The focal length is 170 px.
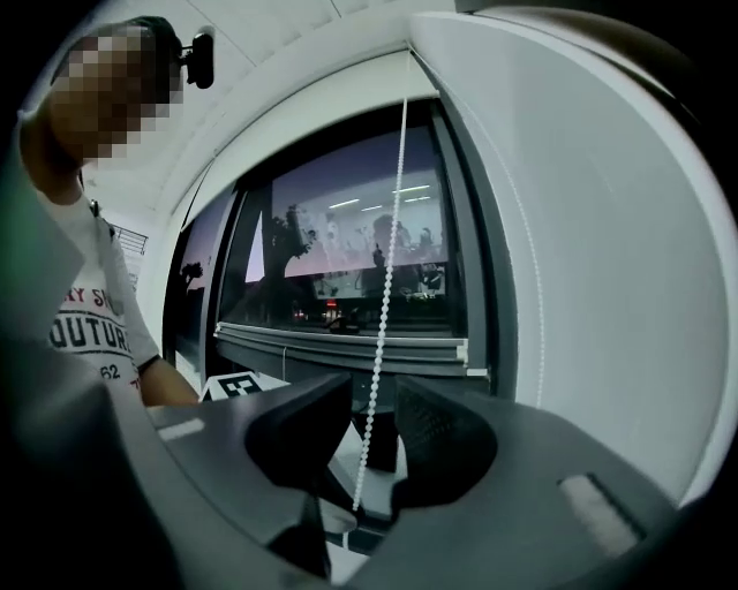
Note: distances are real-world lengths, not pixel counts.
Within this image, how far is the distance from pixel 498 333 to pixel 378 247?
10.98 inches

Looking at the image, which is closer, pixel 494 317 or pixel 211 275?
pixel 494 317

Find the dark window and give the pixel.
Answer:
(336, 266)

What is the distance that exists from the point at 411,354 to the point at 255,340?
414mm

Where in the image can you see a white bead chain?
(390, 254)

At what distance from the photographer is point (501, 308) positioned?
22.0 cm

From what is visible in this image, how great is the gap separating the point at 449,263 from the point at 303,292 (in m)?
0.34

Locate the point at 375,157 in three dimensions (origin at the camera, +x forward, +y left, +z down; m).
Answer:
(0.426, -0.007, -0.385)

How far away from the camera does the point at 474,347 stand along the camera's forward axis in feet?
0.81

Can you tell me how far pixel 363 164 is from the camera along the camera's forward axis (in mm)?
435

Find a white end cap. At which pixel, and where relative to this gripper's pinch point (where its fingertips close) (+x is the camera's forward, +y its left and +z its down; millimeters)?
[464, 352], offset (147, -154, 44)

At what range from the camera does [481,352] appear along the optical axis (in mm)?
241

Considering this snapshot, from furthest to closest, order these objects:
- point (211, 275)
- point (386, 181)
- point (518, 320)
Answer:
point (211, 275), point (386, 181), point (518, 320)

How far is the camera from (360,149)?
0.45 m

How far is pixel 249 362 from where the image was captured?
0.43 m

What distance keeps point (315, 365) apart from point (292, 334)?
95 millimetres

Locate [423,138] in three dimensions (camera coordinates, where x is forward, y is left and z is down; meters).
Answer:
(0.374, -0.138, -0.416)

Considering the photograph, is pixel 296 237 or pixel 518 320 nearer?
pixel 518 320

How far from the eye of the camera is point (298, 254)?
0.45m

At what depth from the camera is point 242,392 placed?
0.474ft
